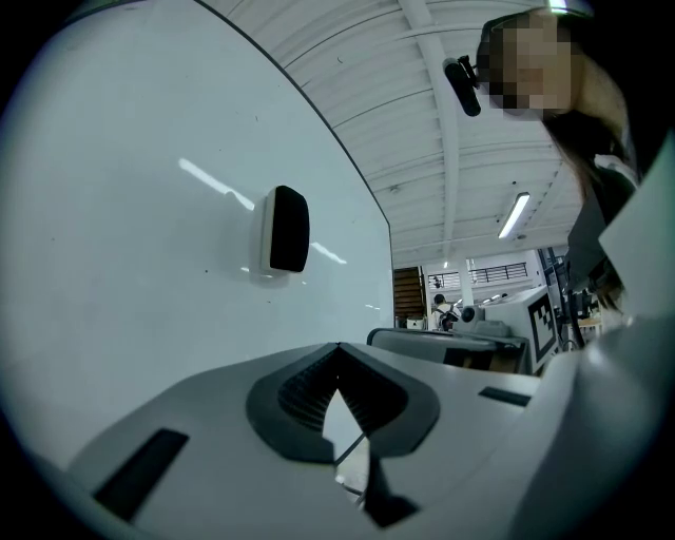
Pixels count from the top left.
Tell me the distance from the camera to the surface at (348,177). Roughly is fine.
Answer:
47 centimeters
If you measured from the camera, how much farther would the surface at (369,313) be than the surface at (230,259)? Roughly is fine.
Answer:
33 centimeters
Estimate the distance from the camera to the surface at (232,341). Roughly is fine.
Answer:
14 centimeters
Check: the surface at (460,214) nearer than 100 centimeters to camera? True or false?
Answer:
false
How far from the camera would you say the surface at (443,148) is? Roughly is fine.
Answer:
129 centimeters
